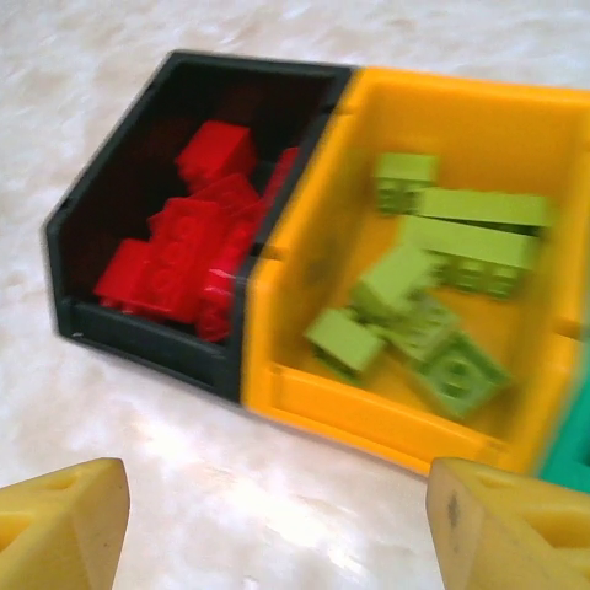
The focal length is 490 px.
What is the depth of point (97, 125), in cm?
40.3
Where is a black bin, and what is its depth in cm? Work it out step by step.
Position in the image: (284, 101)
Edge pixels: (127, 357), (230, 57)
Span in the image = √((230 − 127)² + (357 − 57)²) = 317 px
Physical span ≈ 17.9 cm
Depth = focal length × physical span / span in the image = 490 × 17.9 / 317 = 27.7 cm
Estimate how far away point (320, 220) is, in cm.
22.6
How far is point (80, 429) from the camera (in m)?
0.27
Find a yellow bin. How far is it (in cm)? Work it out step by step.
Position in the image: (511, 138)
Edge pixels: (394, 461), (451, 78)
Span in the image = √((451 − 394)² + (461 − 78)²) = 387 px
Physical span ≈ 18.2 cm
Depth = focal length × physical span / span in the image = 490 × 18.2 / 387 = 23.0 cm
